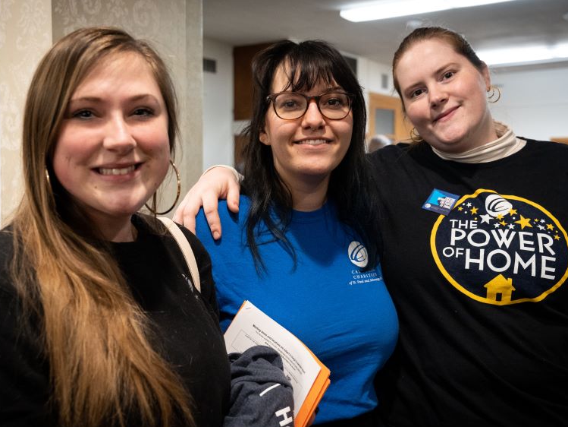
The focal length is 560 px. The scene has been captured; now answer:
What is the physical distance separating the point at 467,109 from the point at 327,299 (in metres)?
0.59

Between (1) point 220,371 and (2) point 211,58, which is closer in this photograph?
(1) point 220,371

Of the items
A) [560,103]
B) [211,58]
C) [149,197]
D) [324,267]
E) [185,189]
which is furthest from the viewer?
[560,103]

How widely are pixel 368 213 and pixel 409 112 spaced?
287mm

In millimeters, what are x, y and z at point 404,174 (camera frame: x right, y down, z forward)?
(323, -104, 1517)

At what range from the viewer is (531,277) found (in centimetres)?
132

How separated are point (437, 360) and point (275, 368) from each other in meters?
0.43

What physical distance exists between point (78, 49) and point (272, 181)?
25.6 inches

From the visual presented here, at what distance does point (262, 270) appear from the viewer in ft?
4.24

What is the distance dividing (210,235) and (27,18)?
828mm

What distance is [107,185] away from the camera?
2.93 feet

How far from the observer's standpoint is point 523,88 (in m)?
10.9

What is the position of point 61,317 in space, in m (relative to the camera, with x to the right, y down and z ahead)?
(-0.32, 0.15, 0.80)

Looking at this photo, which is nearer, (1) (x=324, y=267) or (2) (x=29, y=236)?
(2) (x=29, y=236)

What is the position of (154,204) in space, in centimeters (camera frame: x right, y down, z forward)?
(-26, -2, 111)

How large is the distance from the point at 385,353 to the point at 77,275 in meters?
0.78

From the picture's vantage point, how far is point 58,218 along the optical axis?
885 millimetres

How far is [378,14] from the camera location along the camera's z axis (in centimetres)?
559

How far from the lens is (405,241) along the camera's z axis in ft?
4.62

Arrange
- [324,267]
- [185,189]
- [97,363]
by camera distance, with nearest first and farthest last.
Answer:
[97,363]
[324,267]
[185,189]

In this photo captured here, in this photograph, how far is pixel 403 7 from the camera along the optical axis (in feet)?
17.6

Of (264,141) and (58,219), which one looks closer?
(58,219)

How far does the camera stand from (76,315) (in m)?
0.81
